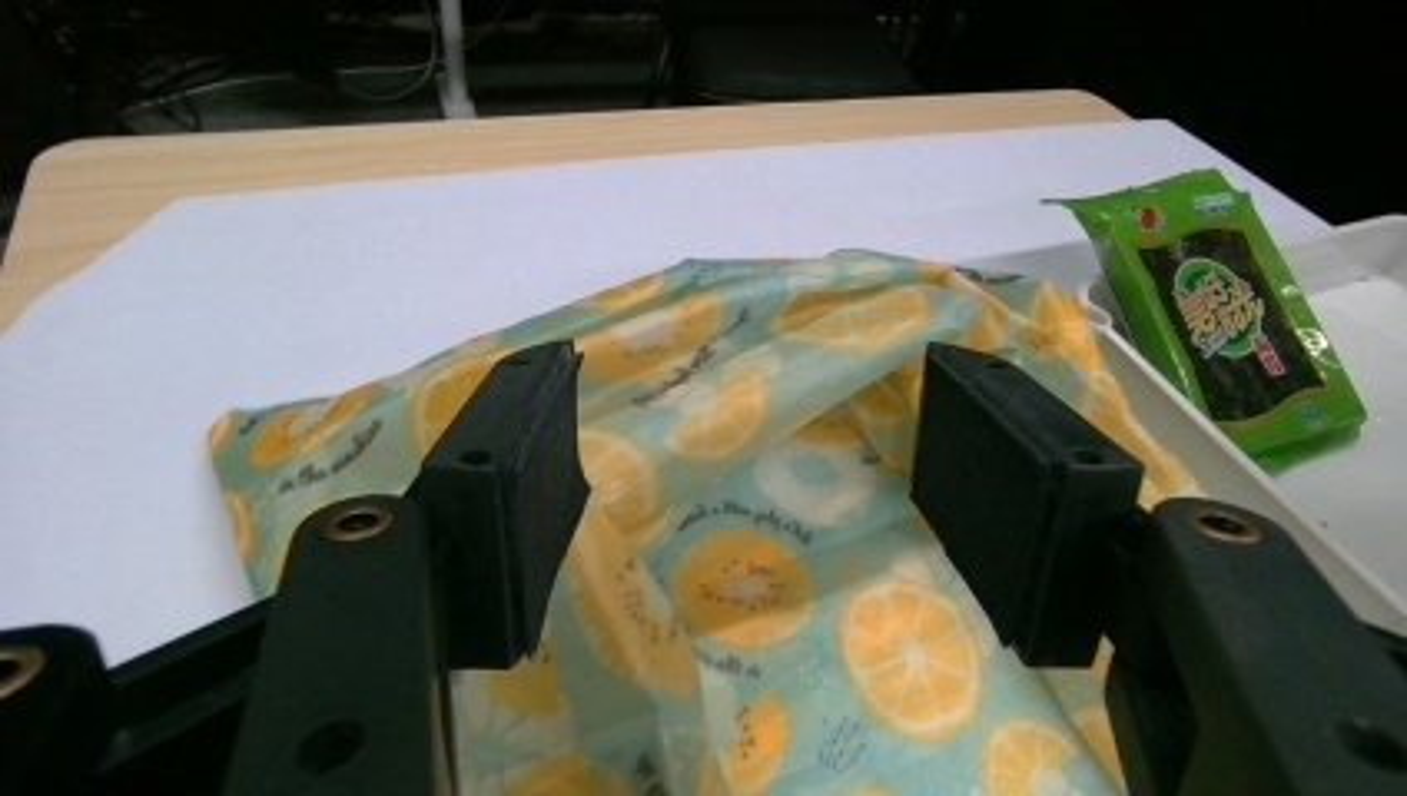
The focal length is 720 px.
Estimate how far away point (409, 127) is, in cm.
45.1
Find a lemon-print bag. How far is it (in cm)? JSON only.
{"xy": [768, 658], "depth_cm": 22.9}
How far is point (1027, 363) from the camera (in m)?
0.266
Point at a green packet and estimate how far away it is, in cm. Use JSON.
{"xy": [1219, 316], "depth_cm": 33.5}
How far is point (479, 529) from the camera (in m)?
0.073
